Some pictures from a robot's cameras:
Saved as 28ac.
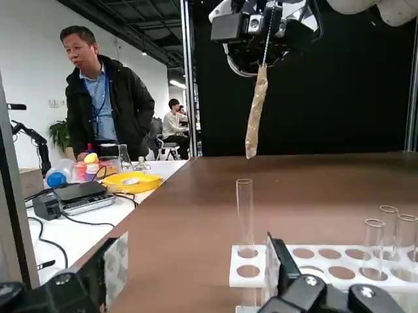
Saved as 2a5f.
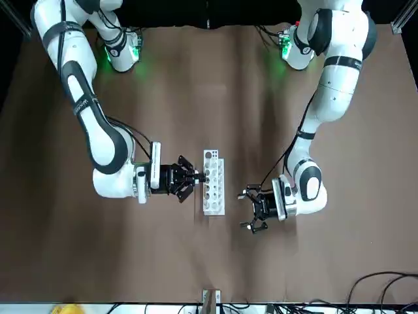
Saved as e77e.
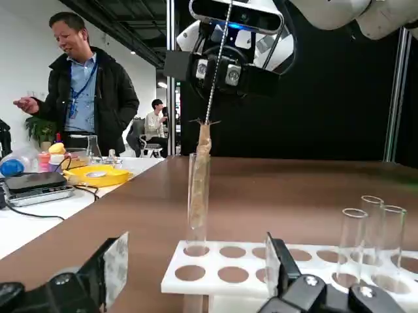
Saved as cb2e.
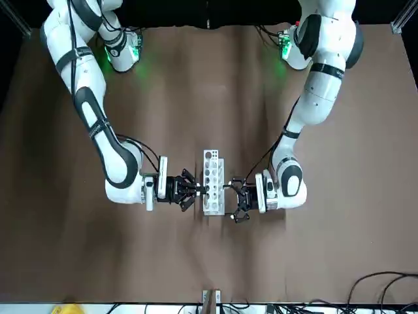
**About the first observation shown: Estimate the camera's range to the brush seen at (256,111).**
The depth is 12.9 in.

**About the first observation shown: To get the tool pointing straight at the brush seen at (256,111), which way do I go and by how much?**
Move 2.6 in right and 3.6 in up to align with the brush seen at (256,111).

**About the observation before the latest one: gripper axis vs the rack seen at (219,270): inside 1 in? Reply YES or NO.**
NO

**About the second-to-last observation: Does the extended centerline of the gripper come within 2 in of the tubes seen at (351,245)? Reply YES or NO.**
NO

